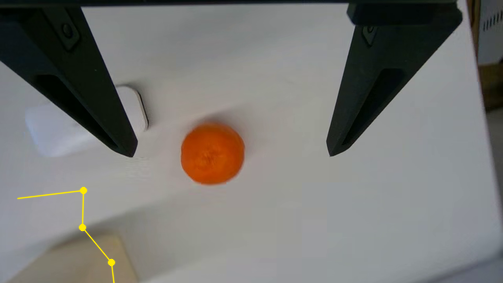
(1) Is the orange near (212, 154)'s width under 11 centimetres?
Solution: yes
